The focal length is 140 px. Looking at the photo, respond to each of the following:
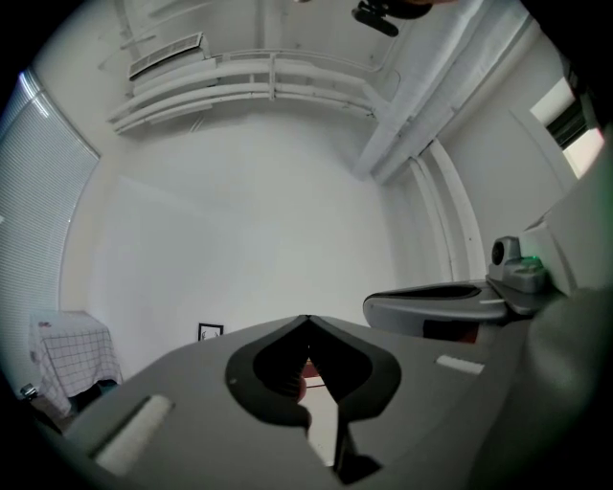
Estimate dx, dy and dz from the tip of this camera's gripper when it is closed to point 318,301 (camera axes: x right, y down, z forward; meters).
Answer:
(0.062, 0.289, 0.716)

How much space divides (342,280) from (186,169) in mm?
1518

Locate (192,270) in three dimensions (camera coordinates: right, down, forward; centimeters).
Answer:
(-71.1, 16.2, 76.3)

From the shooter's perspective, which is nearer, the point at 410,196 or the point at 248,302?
the point at 248,302

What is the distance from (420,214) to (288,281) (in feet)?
3.964

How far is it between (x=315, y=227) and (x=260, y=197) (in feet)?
1.430

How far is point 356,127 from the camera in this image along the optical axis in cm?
134.2

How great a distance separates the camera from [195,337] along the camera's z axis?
656 millimetres

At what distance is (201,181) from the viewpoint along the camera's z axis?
3.037 feet

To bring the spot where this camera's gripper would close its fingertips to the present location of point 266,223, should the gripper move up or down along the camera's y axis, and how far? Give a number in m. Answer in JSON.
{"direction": "up", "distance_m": 0.190}

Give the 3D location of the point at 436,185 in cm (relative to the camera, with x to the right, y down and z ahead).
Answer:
(87.9, -40.5, 74.6)

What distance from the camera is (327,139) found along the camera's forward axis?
3.952 feet

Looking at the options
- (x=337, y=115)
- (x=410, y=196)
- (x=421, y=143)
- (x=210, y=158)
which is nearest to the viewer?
(x=421, y=143)

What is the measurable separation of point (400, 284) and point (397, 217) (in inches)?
21.45

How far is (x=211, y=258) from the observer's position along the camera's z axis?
0.800 meters

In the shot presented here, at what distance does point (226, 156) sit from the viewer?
101.2 cm

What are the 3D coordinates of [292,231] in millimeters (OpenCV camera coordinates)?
(-90, -87, 918)

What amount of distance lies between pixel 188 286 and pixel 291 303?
0.657 meters

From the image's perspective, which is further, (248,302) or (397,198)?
(397,198)

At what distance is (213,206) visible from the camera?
2.911ft

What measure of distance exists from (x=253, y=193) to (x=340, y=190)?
64.4 cm

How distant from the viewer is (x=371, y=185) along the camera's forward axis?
1.126 metres

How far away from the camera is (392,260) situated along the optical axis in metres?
0.972

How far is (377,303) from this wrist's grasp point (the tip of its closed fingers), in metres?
0.055

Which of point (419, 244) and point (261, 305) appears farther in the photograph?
point (419, 244)

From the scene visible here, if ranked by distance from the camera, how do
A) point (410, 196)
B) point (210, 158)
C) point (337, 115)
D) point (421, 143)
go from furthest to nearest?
point (337, 115), point (410, 196), point (210, 158), point (421, 143)

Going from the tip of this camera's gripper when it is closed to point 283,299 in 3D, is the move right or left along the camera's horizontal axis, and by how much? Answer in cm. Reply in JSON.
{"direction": "left", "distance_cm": 14.5}
